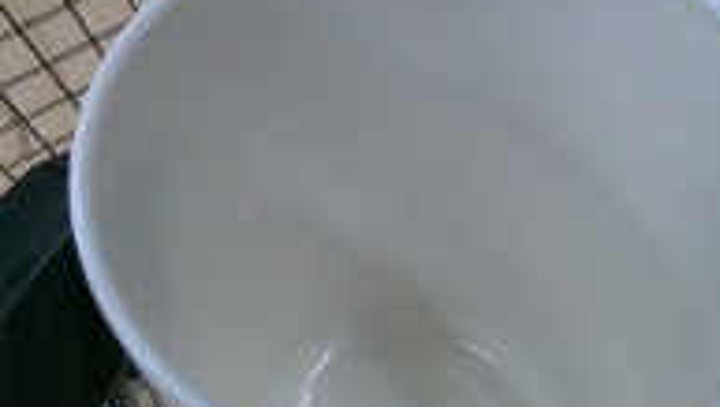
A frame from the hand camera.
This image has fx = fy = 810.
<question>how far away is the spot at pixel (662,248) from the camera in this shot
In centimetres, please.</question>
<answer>Roughly 9.4 cm.</answer>
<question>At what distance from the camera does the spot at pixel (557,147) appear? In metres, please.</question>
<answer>Maybe 0.102 m.</answer>
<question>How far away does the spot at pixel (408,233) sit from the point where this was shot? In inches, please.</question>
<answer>Roughly 5.1 in.</answer>
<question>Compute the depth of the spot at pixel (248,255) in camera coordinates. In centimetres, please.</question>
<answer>Depth: 10.6 cm.</answer>
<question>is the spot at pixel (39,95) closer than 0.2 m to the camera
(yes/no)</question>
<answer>No</answer>
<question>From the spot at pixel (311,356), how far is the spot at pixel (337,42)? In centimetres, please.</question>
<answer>Around 6.6 cm.</answer>
